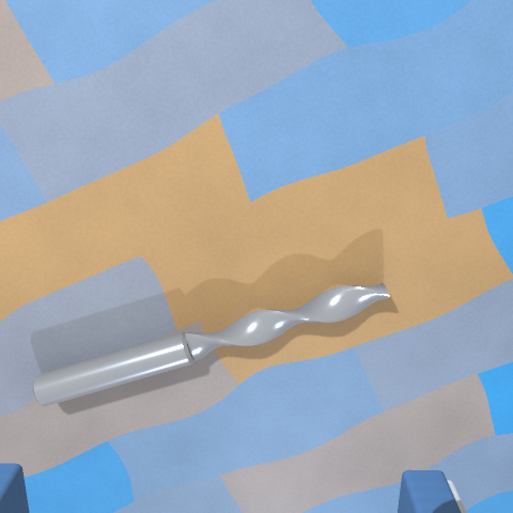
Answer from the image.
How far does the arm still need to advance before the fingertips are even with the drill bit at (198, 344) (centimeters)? 7.6 cm
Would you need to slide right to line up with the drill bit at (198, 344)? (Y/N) N
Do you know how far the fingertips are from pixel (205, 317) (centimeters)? 8.4 cm
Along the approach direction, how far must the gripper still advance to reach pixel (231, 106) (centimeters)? 8.3 cm
